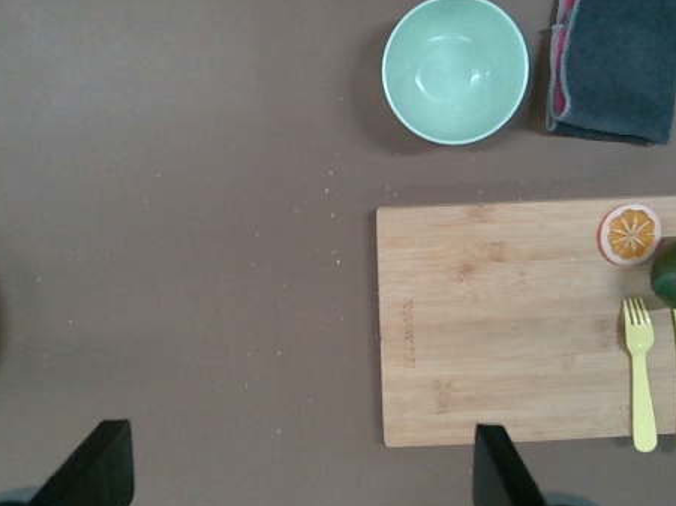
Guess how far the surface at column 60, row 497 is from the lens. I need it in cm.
11.7 centimeters
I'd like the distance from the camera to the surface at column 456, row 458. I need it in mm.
590 millimeters
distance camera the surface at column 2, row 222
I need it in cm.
54.8 centimeters
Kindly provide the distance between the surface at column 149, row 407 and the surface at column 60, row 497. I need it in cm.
49.7 centimeters
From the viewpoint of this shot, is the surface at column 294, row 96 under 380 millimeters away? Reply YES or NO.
NO
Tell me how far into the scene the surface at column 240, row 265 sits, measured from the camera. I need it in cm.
55.2 centimeters
